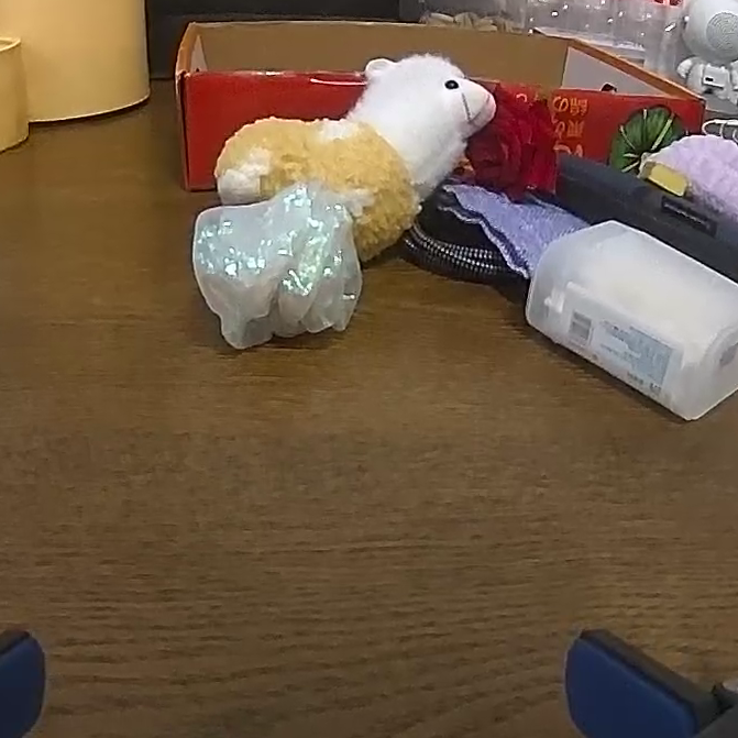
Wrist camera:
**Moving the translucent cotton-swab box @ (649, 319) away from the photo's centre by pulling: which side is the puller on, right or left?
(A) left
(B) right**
(B) right

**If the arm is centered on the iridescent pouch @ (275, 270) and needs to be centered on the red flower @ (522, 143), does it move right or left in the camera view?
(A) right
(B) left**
(A) right

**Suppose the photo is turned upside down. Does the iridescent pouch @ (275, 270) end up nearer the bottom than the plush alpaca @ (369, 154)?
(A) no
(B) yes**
(A) no

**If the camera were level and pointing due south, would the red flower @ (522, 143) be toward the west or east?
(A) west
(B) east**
(A) west

